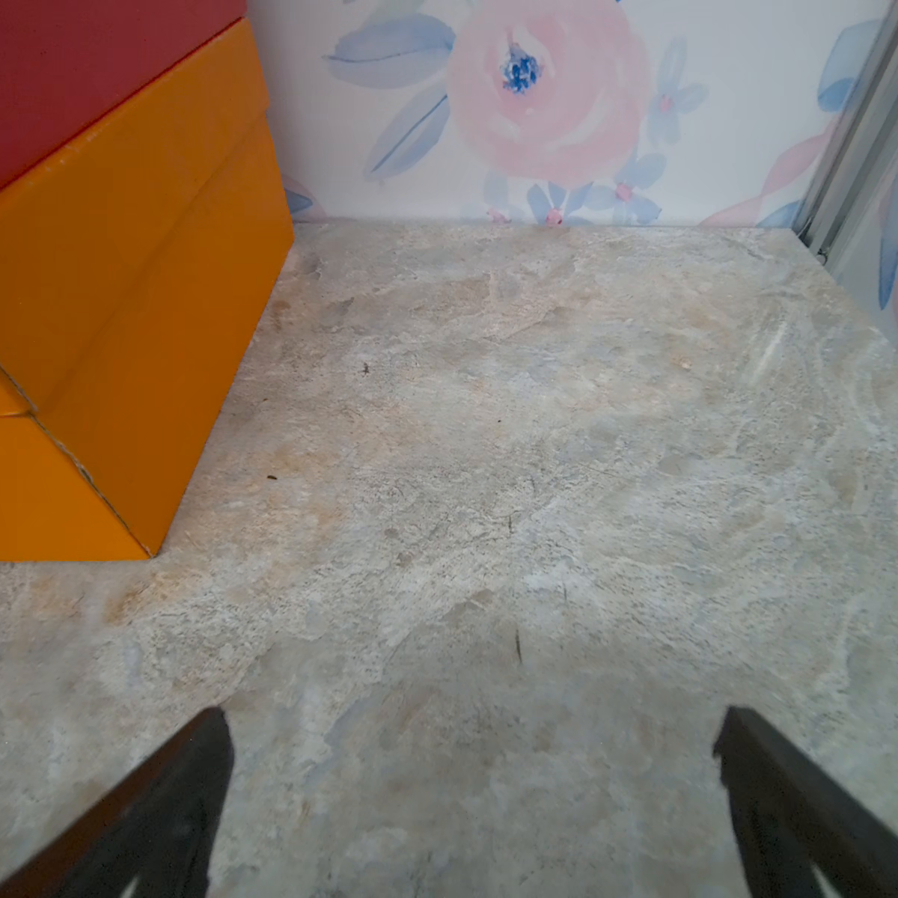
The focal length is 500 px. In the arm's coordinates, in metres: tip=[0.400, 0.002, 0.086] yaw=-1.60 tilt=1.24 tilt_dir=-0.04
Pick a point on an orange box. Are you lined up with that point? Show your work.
Orange box: at (23, 357)
Going straight down, the gripper lands at: (484, 823)
Error right in the image: about -0.127 m
Error up in the image: about 0.080 m
Image right, in the arm's axes = (cos(yaw), sin(yaw)) = (cos(-1.60), sin(-1.60)) = (-0.029, -1.000)
Image up, in the arm's axes = (-sin(yaw), cos(yaw)) = (1.000, -0.029)
Move = error right * image right + error up * image up = -0.127 * (-0.029, -1.000) + 0.080 * (1.000, -0.029) = (0.084, 0.125) m
Target = tip + move = (0.400, 0.002) + (0.084, 0.125) = (0.484, 0.127) m
Length of the move = sqrt(0.084^2 + 0.125^2) = 0.151 m
Lined up (within 0.02 m)? 0.151 >= 0.02, so no
